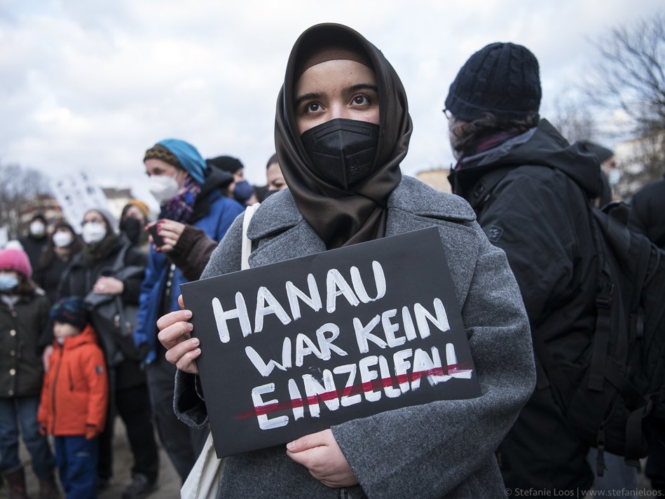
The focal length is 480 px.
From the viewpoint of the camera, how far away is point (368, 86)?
5.13 ft

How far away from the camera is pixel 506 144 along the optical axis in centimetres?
219

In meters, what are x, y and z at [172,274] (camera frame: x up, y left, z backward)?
(-0.16, 1.03, -3.06)

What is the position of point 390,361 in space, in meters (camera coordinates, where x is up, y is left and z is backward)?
(-0.31, -0.16, -1.30)

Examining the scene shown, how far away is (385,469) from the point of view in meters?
1.22

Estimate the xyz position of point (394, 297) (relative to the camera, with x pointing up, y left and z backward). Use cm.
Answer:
(-13, -17, -131)

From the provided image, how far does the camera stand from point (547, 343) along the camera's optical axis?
205 centimetres

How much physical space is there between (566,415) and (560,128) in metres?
30.3

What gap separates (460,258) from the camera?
1.42 meters

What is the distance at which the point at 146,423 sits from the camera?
14.2 feet

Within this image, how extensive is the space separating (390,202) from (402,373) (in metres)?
0.54

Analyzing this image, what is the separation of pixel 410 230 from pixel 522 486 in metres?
1.32

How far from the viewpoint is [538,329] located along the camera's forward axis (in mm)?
2046

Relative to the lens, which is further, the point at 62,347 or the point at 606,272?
the point at 62,347

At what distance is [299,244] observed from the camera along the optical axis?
4.86 ft

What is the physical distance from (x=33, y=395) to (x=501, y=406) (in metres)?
4.37

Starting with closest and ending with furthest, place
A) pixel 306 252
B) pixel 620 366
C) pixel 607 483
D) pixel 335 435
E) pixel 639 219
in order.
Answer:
pixel 335 435 → pixel 306 252 → pixel 620 366 → pixel 607 483 → pixel 639 219

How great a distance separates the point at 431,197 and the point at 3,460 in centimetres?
454

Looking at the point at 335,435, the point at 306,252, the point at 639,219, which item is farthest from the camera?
the point at 639,219

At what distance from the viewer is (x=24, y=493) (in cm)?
414

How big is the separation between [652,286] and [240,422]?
6.38 feet

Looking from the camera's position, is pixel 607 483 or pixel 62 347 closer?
pixel 607 483

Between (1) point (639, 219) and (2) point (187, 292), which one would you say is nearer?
(2) point (187, 292)
